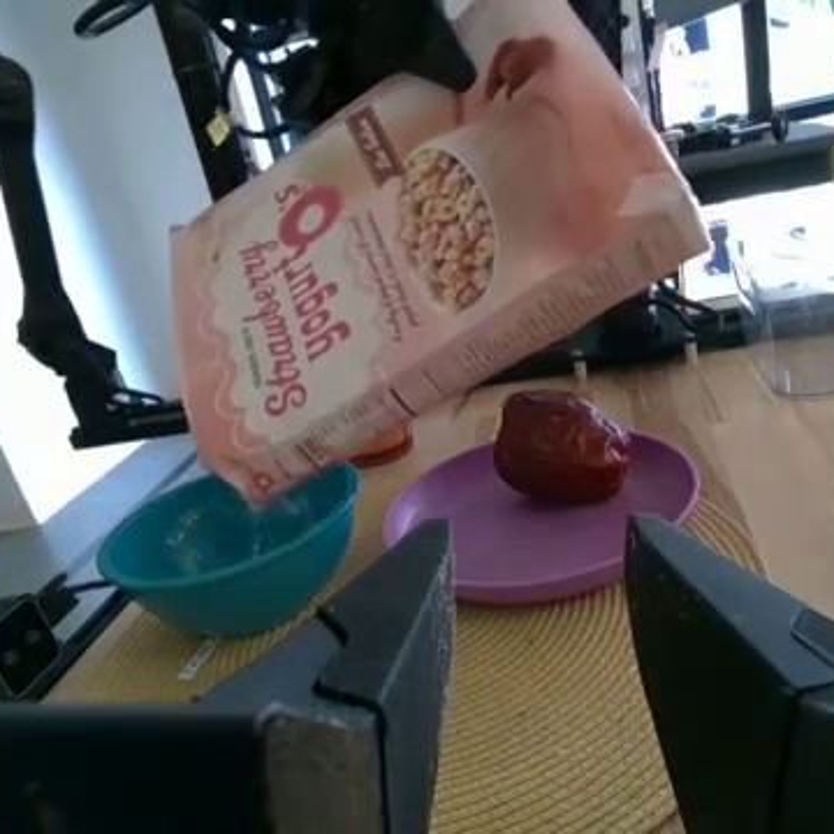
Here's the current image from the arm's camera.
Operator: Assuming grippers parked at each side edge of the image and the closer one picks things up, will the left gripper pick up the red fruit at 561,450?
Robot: no
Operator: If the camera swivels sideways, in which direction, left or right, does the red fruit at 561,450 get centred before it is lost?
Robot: right
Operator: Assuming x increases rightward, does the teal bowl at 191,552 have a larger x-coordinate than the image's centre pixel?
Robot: no
